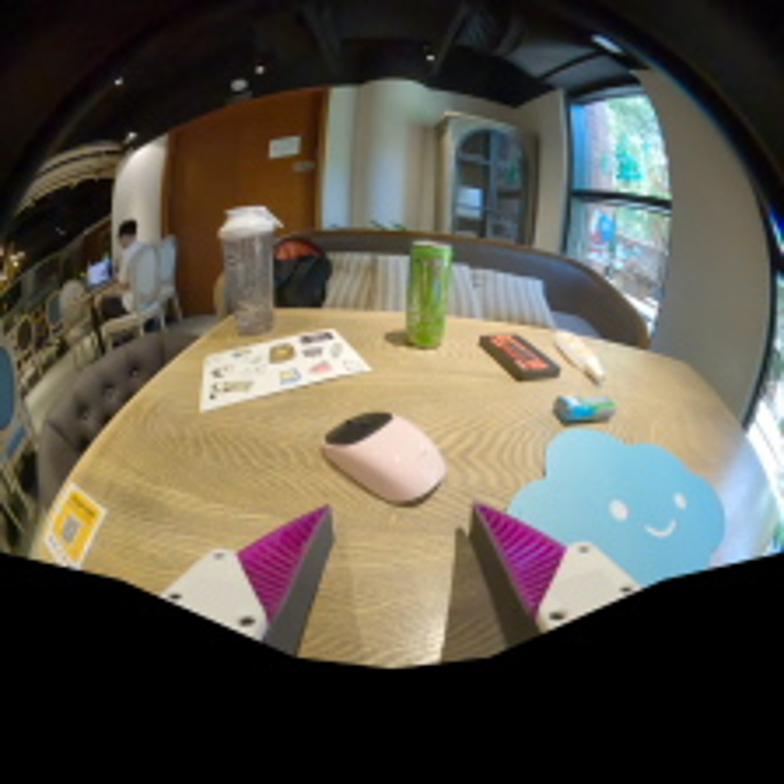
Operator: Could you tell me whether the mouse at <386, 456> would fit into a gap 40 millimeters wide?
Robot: no
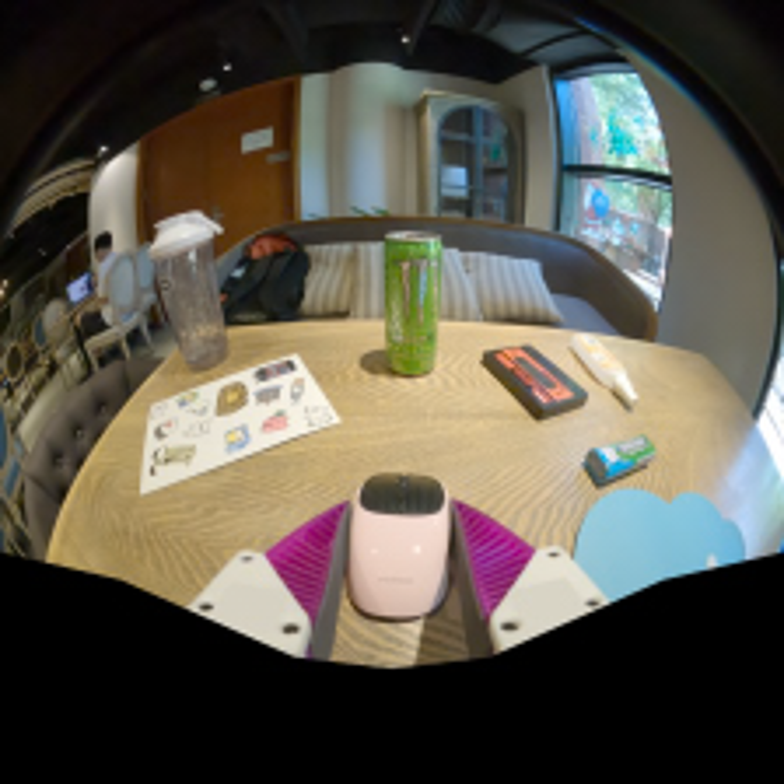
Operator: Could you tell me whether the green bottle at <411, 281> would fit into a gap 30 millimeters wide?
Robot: no
